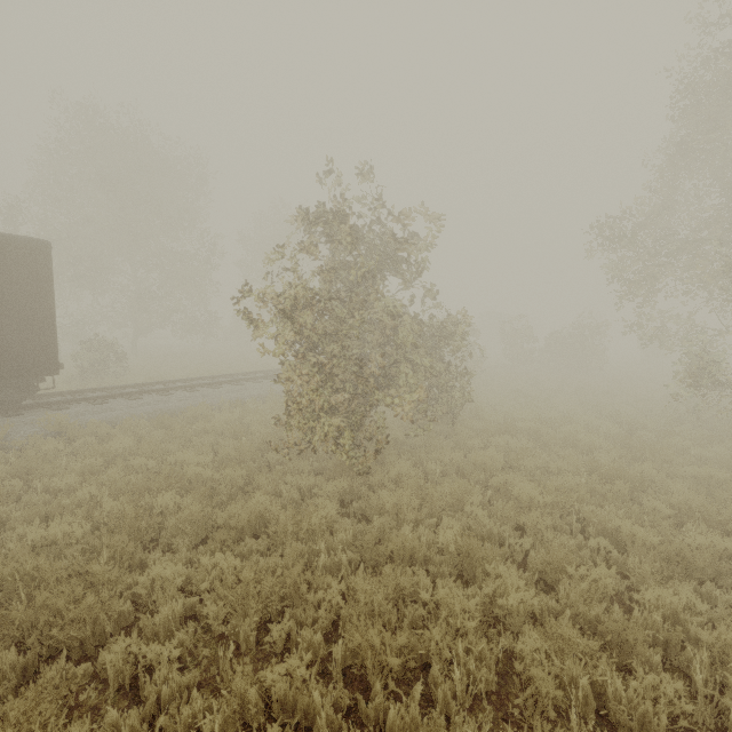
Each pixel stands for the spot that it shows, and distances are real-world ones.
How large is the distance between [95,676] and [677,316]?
21.7 meters

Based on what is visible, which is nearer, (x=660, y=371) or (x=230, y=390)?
(x=230, y=390)

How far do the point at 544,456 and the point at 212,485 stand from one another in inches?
309

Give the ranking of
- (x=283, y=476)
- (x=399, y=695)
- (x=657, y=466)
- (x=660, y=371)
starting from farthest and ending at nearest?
(x=660, y=371) → (x=657, y=466) → (x=283, y=476) → (x=399, y=695)

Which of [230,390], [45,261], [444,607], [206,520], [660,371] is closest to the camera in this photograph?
[444,607]

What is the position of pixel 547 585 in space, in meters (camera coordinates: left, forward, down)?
(-2.56, 5.16, 3.09)

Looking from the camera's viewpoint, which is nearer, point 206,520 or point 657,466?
point 206,520

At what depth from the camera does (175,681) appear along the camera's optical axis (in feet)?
11.0

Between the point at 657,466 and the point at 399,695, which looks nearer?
the point at 399,695

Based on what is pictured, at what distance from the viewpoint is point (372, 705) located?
340 centimetres

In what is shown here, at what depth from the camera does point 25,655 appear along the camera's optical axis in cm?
354

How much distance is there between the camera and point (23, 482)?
7414 mm

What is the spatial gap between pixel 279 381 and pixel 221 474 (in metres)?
2.30

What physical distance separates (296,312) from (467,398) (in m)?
6.22

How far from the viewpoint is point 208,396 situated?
14.2 meters

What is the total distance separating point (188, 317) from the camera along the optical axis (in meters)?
29.5

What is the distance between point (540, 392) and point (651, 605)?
550 inches

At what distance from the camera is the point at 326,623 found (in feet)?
13.7

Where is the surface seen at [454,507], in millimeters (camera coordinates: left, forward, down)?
(-1659, 6852, 2644)

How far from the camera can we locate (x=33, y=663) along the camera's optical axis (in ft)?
11.8

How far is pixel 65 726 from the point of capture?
126 inches
